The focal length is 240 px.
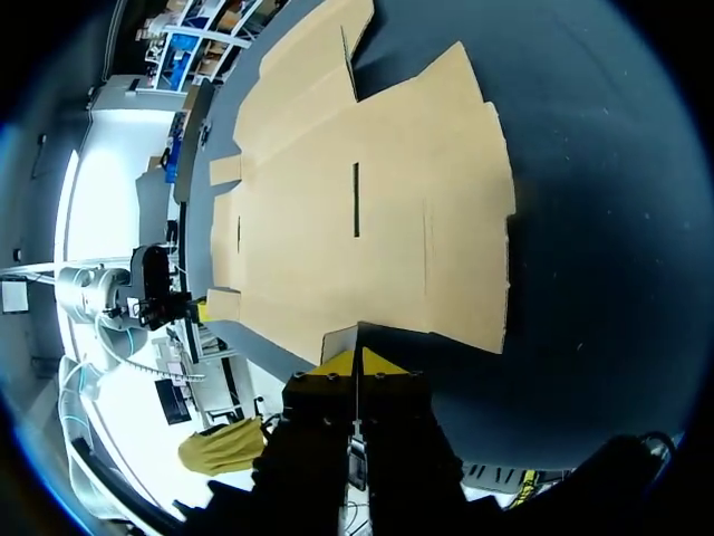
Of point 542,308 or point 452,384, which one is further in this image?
point 452,384

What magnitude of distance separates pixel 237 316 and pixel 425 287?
241mm

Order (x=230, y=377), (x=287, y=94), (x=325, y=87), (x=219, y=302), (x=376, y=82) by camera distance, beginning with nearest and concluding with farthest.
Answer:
(x=376, y=82), (x=325, y=87), (x=287, y=94), (x=219, y=302), (x=230, y=377)

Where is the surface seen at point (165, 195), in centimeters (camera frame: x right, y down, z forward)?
(-234.8, -87.5, 203.1)

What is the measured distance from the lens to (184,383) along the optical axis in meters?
2.155

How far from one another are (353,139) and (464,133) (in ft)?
0.252

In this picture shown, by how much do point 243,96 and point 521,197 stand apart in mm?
449

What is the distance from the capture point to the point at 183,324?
1.092 meters

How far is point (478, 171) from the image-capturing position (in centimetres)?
7.2

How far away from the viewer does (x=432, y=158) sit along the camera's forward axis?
0.096 meters

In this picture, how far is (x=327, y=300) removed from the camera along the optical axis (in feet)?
0.497

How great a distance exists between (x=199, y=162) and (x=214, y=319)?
572mm

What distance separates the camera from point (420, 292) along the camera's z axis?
106mm

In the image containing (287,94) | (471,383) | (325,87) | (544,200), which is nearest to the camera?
(544,200)

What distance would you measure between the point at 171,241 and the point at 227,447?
176.9cm

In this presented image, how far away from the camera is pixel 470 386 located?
90mm

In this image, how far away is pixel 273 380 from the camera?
1.887m

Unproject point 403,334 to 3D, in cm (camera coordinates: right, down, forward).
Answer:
(2.2, 3.3, 11.5)

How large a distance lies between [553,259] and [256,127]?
30.2 centimetres

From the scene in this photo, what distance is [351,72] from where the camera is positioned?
126 mm

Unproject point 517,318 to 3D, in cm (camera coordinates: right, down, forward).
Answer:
(6.3, 2.0, 7.7)

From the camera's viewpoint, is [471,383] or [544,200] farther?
[471,383]

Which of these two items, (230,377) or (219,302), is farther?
(230,377)
